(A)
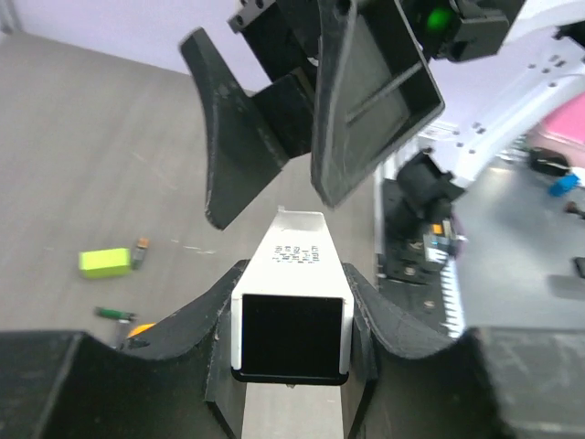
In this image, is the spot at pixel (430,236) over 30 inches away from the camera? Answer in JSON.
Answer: {"value": false}
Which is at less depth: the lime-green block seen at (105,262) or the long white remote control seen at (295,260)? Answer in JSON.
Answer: {"value": "long white remote control"}
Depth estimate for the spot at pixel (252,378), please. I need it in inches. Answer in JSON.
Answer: {"value_in": 3.7}
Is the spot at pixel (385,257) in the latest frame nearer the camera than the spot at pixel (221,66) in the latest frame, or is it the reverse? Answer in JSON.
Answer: {"value": "spot at pixel (221,66) in the latest frame"}
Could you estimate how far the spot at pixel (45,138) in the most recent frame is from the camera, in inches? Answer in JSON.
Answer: {"value_in": 23.8}
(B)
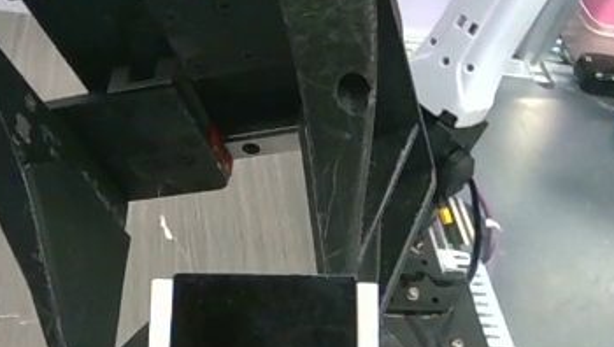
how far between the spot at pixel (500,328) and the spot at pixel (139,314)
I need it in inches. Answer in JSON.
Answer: {"value_in": 11.7}
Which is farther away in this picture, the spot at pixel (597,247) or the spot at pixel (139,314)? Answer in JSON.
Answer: {"value": "spot at pixel (597,247)"}
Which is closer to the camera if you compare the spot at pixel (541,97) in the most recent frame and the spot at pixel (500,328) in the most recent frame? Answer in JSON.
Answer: {"value": "spot at pixel (500,328) in the most recent frame"}
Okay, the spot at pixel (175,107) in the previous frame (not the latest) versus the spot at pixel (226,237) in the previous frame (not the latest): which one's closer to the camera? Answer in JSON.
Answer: {"value": "spot at pixel (226,237) in the previous frame (not the latest)"}
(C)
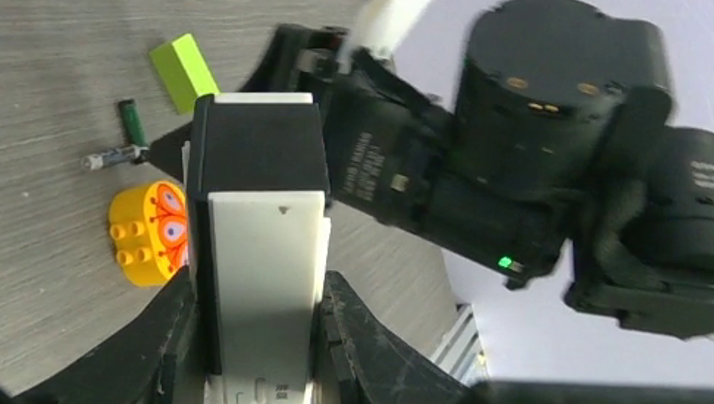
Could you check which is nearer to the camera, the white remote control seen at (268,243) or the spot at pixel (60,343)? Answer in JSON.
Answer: {"value": "white remote control seen at (268,243)"}
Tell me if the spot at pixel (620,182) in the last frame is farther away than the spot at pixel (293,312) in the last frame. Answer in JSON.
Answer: {"value": true}
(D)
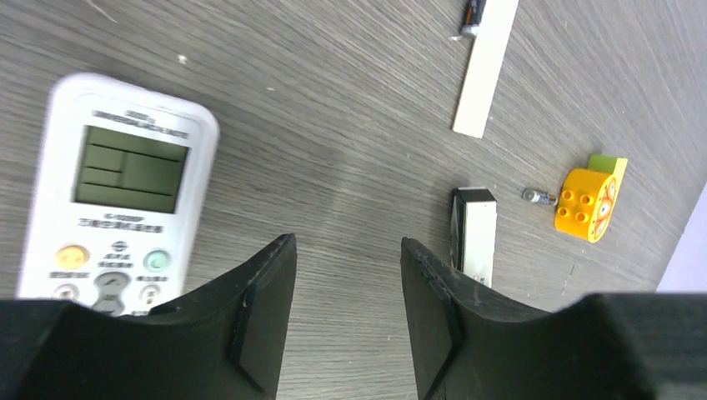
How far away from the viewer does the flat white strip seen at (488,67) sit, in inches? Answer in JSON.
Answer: {"value_in": 9.1}
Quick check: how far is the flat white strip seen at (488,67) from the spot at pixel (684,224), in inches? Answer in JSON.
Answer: {"value_in": 24.9}
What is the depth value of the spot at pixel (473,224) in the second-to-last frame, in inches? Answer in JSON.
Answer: {"value_in": 11.0}
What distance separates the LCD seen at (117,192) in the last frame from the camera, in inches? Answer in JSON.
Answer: {"value_in": 4.7}
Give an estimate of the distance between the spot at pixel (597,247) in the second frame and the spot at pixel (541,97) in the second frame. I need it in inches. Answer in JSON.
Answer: {"value_in": 9.2}
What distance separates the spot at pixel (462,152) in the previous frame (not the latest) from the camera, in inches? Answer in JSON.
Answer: {"value_in": 10.0}
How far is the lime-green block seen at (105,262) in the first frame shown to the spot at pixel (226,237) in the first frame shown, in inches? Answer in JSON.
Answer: {"value_in": 6.3}
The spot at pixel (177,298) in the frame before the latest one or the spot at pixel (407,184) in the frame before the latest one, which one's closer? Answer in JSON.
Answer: {"value": "spot at pixel (177,298) in the frame before the latest one"}
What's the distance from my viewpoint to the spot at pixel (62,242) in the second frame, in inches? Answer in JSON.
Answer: {"value_in": 8.4}
